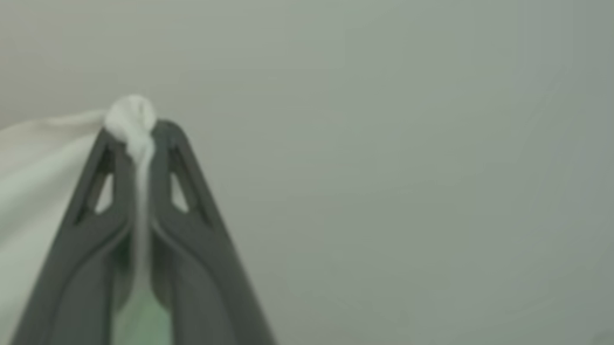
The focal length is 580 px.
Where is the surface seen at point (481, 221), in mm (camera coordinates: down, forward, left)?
(26, 376, -96)

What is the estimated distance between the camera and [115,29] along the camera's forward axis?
26.6cm

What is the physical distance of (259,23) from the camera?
280 millimetres

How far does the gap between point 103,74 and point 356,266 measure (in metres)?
0.197

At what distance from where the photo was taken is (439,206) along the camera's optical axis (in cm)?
36.4

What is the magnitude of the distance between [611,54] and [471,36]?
2.80 inches

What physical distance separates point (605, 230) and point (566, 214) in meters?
0.029

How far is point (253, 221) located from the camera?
349 mm

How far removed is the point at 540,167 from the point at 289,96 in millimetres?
147

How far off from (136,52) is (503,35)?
0.590 ft

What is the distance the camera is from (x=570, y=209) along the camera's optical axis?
0.381 meters

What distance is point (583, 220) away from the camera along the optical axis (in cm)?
38.8

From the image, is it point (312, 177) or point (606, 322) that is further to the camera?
point (606, 322)

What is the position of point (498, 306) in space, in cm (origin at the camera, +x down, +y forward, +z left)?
(8.3, 42.0, -11.6)

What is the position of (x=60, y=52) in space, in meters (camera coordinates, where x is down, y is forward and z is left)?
(-0.061, 0.266, 0.122)

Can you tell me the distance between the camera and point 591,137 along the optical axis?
0.354 metres

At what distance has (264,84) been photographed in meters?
0.299

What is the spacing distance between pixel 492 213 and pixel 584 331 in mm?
128

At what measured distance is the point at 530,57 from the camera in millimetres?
319
